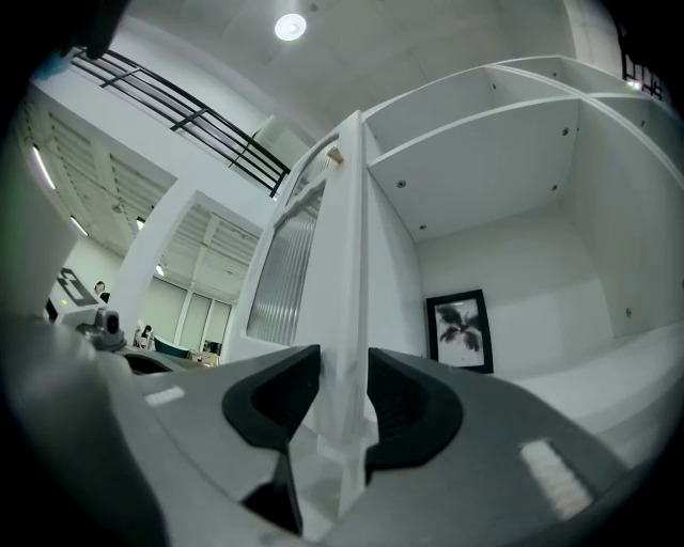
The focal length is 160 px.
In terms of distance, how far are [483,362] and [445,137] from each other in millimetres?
358

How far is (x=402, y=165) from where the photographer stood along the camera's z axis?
0.705ft

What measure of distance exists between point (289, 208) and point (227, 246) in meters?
2.550

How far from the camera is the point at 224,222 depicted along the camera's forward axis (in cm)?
172.9

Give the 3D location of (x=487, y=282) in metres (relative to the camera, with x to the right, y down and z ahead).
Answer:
(0.273, 0.026, 0.246)

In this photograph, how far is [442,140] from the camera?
0.554 feet

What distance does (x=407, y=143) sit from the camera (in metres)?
0.191

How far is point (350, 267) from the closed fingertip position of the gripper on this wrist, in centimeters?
5.9

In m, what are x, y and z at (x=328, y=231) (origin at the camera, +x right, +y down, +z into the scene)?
(-0.015, -0.037, 0.154)

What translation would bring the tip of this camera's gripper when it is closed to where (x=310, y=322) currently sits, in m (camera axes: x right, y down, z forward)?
(-0.021, -0.008, 0.023)

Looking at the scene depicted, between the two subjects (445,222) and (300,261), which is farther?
(445,222)

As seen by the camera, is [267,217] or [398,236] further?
[267,217]

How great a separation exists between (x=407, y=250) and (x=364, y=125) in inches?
13.30

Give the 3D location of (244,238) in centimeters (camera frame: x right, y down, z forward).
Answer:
(-140.4, -42.7, 203.4)

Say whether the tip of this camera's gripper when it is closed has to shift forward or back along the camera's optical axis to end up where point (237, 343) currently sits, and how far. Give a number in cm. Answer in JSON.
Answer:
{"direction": "forward", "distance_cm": 10.7}

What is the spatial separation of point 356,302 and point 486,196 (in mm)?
323

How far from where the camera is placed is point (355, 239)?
0.451 ft

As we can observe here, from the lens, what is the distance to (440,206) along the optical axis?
0.896 ft

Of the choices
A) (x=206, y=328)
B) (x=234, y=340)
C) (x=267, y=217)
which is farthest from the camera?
(x=206, y=328)

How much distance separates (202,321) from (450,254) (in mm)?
6914

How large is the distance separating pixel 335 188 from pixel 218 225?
229.9 cm

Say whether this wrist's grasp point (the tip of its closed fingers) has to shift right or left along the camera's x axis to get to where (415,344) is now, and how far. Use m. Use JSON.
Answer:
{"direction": "right", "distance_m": 0.107}

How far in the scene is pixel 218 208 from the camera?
4.204ft

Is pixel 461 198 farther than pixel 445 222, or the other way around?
pixel 445 222

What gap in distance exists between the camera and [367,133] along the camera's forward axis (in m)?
0.299

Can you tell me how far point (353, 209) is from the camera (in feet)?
0.485

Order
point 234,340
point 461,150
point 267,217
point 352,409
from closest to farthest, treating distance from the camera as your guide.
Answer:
point 352,409, point 461,150, point 234,340, point 267,217
